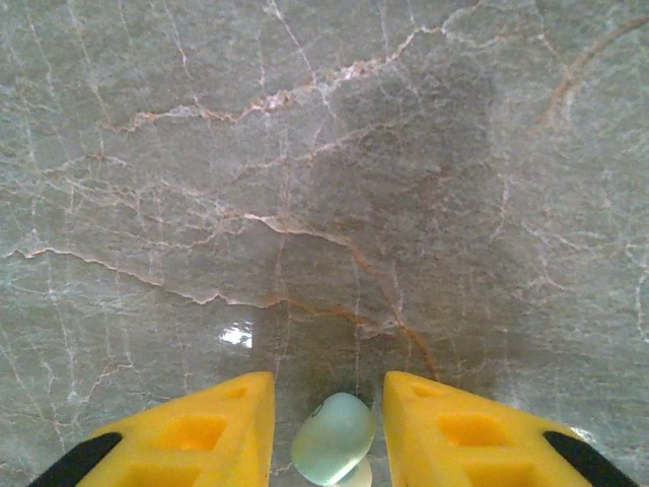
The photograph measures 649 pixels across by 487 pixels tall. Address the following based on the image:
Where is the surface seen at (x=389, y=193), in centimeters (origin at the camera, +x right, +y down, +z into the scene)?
(1.3, -1.0, 8.1)

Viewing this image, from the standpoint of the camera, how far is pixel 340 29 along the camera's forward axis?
0.246 ft

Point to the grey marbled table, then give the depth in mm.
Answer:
(325, 172), 83 mm

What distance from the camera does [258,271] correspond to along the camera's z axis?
9.1cm

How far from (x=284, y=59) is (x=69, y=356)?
9.9cm

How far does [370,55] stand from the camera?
0.075 m

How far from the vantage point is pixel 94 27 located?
0.084 meters

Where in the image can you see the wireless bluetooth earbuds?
(335, 436)

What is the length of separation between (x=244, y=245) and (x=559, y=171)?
0.066m

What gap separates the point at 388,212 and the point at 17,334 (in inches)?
4.31

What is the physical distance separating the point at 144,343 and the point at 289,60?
0.258ft

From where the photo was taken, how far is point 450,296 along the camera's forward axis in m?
0.084

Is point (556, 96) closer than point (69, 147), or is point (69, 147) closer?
point (556, 96)

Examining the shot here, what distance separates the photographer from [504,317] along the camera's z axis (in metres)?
0.083

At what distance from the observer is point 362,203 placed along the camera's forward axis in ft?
0.272

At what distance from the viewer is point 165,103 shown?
8.5 cm

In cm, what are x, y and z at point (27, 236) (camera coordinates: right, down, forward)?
(-7.8, -0.1, 10.2)

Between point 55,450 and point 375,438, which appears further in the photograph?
point 55,450
